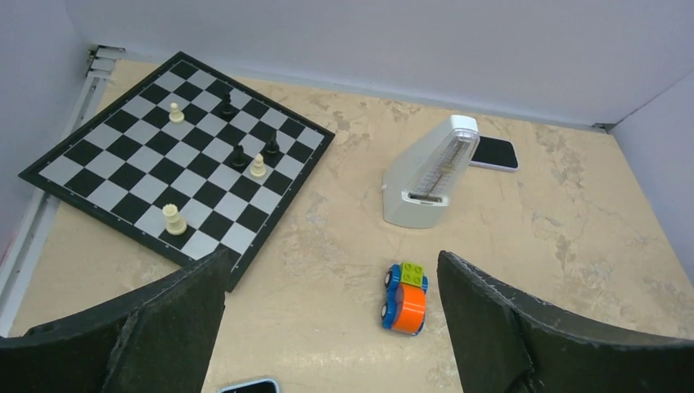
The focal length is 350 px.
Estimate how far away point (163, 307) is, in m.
0.094
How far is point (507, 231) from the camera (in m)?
0.637
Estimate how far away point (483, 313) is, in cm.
9.7
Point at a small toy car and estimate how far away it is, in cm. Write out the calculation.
Location: (403, 309)
Opposite edges: (401, 332), (408, 262)
Span in pixels = sqrt((408 - 401)**2 + (332 - 262)**2) = 70 px
Real span ~ 9.7 cm
Distance = focal length * real span / span in pixels = 350 * 9.7 / 70 = 48.5 cm
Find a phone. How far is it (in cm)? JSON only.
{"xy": [495, 153], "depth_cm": 71.5}
